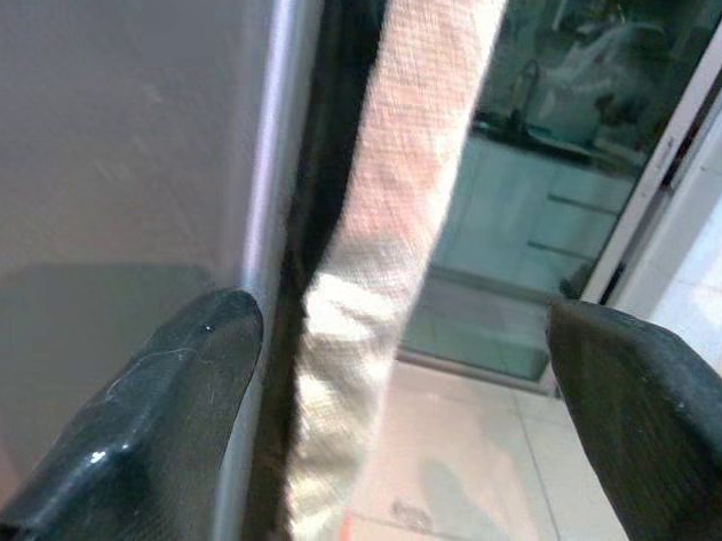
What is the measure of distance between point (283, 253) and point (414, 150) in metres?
0.04

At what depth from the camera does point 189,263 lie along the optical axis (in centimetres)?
10.3

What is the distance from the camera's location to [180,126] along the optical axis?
9.3 centimetres

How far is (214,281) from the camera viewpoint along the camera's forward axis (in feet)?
0.34

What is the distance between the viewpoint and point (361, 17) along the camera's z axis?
0.279 feet

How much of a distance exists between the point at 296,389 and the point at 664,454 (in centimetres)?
7.7

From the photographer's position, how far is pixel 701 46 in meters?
1.04

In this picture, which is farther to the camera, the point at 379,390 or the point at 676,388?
the point at 379,390

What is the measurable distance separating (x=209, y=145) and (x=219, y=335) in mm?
40

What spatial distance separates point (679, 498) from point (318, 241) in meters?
0.07

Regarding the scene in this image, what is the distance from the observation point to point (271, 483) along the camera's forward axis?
13.2 centimetres

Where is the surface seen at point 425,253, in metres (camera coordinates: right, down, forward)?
(0.015, -0.004, 0.107)

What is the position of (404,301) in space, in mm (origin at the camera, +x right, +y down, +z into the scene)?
(10, 7, 110)

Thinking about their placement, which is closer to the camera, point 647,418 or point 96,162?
point 647,418

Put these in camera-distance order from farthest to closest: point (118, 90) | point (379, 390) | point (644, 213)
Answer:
point (644, 213), point (379, 390), point (118, 90)

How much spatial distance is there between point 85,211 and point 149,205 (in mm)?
17

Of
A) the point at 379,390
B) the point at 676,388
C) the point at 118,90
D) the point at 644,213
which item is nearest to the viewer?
the point at 676,388

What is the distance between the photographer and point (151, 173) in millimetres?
95

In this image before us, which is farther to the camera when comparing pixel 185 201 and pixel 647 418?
pixel 185 201

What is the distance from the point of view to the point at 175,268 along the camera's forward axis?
103 mm

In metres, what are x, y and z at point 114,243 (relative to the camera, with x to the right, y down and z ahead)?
(-0.054, -0.006, 0.102)

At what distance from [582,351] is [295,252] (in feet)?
0.20

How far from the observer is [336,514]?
0.458 feet
